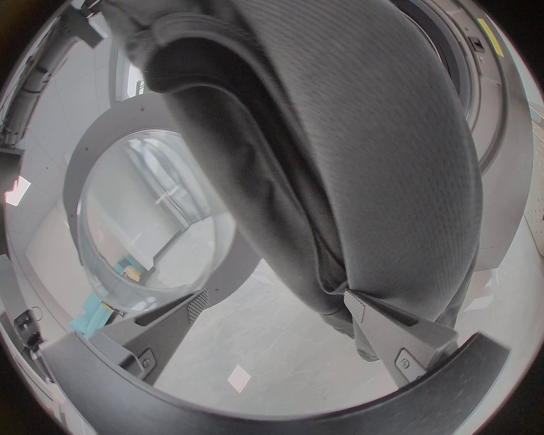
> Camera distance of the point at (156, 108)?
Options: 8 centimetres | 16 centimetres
16 centimetres
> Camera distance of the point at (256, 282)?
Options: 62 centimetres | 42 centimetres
62 centimetres
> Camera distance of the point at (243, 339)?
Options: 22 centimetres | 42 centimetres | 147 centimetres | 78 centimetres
42 centimetres
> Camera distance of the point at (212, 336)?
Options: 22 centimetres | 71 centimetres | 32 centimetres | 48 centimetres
48 centimetres
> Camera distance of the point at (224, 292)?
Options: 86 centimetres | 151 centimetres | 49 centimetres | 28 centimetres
28 centimetres
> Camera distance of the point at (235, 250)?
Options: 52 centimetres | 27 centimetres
27 centimetres
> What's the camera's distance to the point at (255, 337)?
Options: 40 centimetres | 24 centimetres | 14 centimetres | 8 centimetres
40 centimetres
